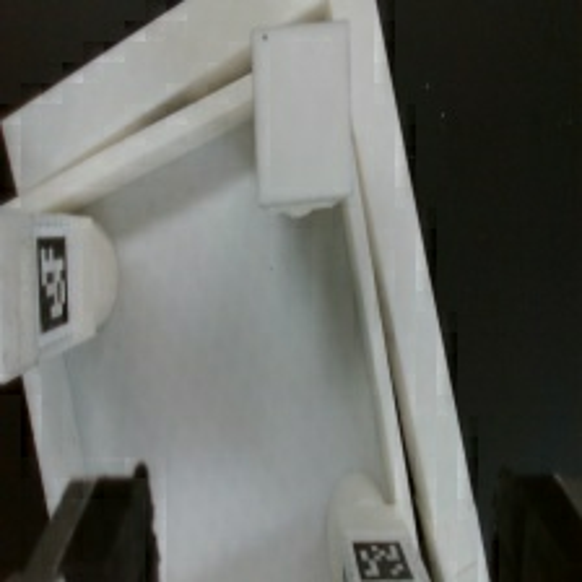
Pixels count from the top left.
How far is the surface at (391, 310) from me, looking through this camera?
About 0.19 m from the camera.
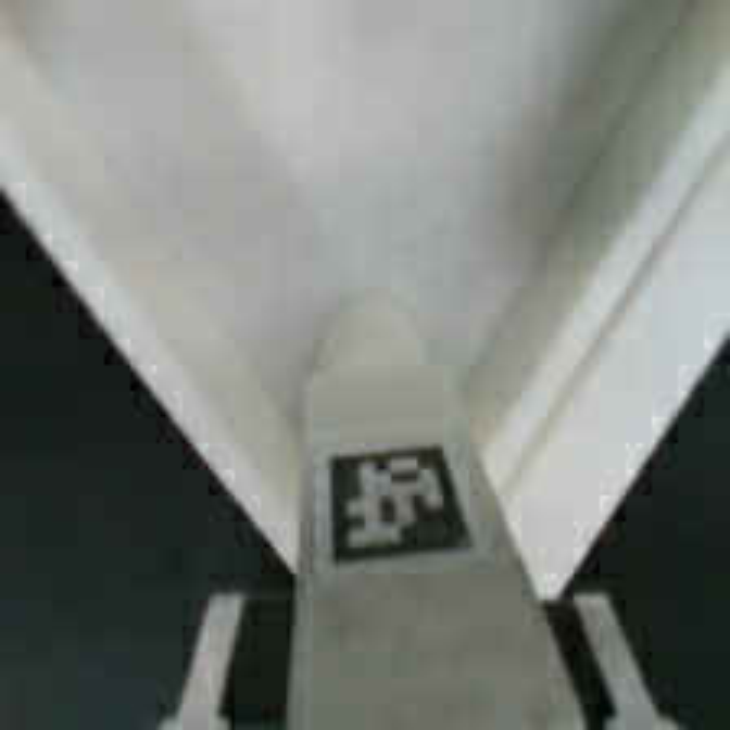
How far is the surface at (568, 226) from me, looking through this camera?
About 0.13 m from the camera.
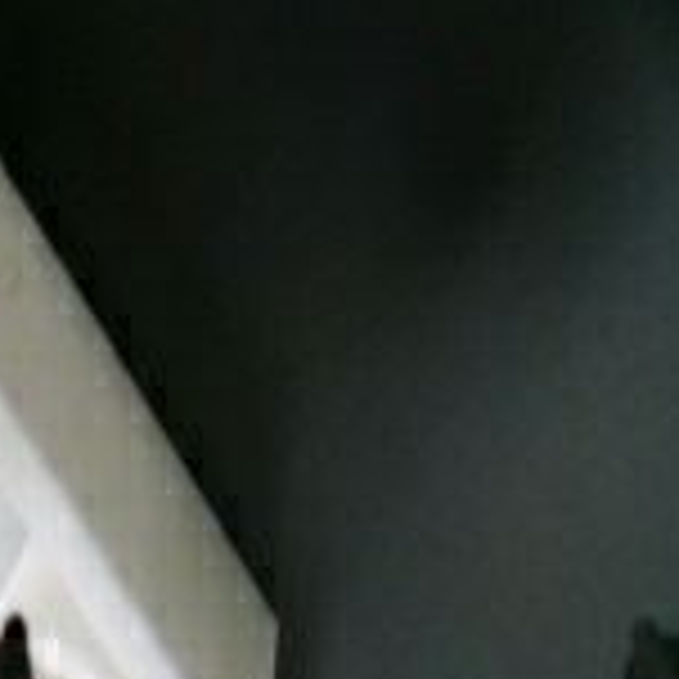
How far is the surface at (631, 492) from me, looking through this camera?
About 0.14 m from the camera.
